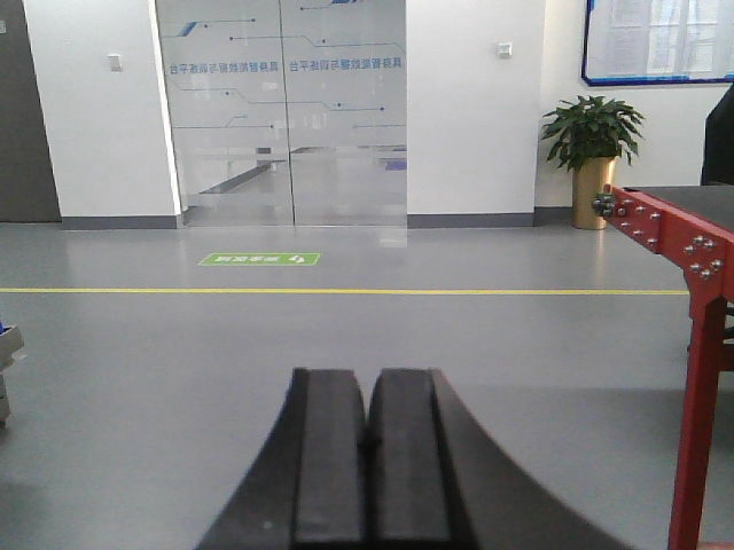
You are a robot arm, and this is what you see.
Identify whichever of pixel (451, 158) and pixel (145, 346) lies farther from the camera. pixel (451, 158)
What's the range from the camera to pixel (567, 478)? 1.49 metres
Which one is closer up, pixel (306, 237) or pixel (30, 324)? pixel (30, 324)
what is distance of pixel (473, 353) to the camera 2.21 metres
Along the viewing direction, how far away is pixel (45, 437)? 1.74 metres
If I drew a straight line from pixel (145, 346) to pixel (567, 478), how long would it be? 1.70 metres
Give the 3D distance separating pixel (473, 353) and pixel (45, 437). 1.50 metres
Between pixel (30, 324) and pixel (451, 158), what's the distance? 2.84 metres
